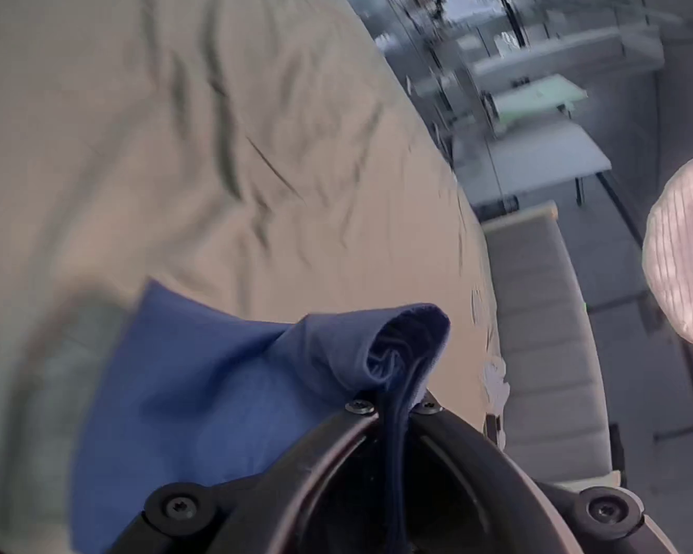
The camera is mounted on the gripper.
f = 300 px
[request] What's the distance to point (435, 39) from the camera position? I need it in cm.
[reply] 517.8 cm.
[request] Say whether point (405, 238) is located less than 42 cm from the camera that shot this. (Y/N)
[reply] N.
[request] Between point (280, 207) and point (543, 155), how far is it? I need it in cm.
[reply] 344.7 cm.
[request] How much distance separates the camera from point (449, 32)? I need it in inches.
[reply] 197.9 in.
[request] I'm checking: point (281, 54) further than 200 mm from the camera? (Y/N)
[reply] Y.
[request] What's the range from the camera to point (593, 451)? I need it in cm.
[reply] 57.5 cm.
